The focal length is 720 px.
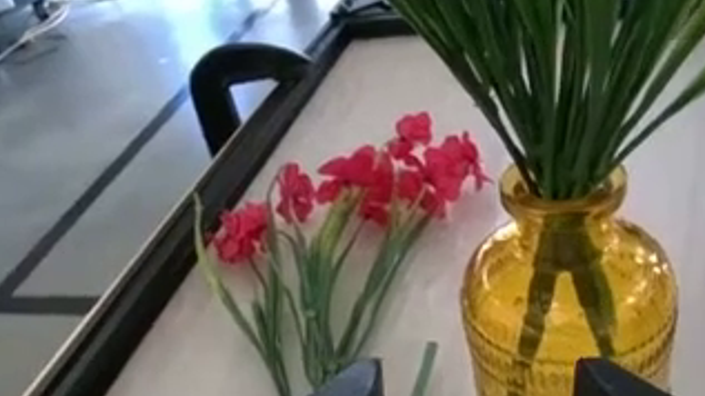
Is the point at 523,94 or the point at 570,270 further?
the point at 570,270

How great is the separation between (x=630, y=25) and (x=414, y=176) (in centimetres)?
27.2

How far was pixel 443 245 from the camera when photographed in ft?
1.294

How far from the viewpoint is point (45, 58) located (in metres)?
3.654

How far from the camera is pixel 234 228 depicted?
0.412m

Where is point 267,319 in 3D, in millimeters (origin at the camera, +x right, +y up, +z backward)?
(-42, -62, -365)

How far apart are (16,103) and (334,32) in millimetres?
2923

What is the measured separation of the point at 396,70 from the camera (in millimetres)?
604

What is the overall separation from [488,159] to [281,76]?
20.5cm

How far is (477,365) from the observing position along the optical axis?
21.8 centimetres

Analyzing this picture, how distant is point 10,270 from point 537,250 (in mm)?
2181

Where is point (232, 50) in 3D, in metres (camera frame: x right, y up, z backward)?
(-0.092, 0.115, -0.590)

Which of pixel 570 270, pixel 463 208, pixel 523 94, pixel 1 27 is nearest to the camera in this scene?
pixel 523 94

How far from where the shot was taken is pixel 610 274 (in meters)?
0.184

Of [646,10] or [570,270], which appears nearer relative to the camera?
[646,10]

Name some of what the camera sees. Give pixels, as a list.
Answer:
- yellow vase [568,363]

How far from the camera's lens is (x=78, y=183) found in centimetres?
248.4

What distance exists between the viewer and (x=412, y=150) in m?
0.434
